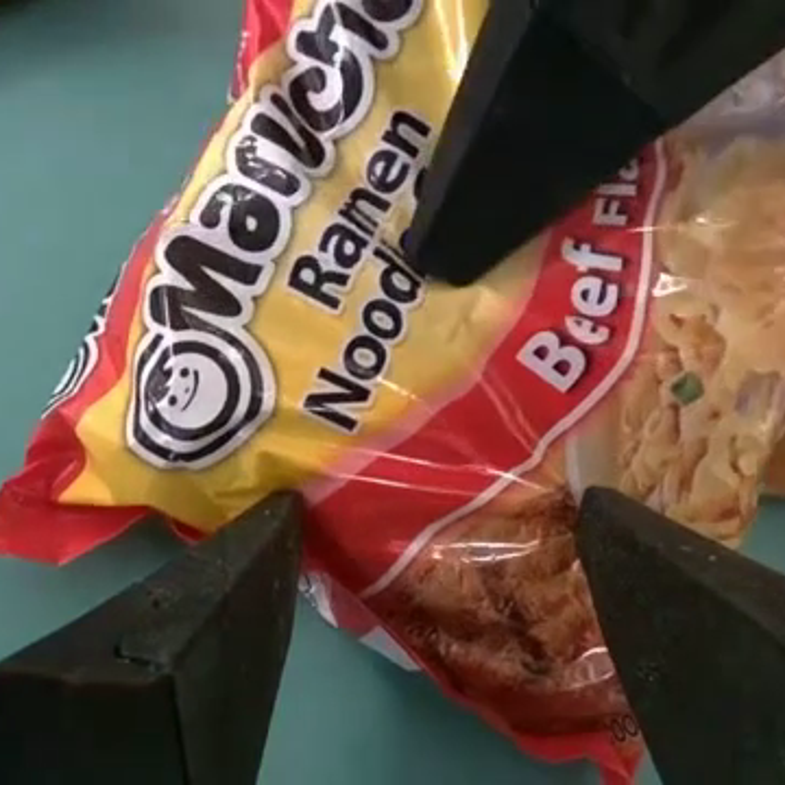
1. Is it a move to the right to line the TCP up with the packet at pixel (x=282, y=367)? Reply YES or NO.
NO.
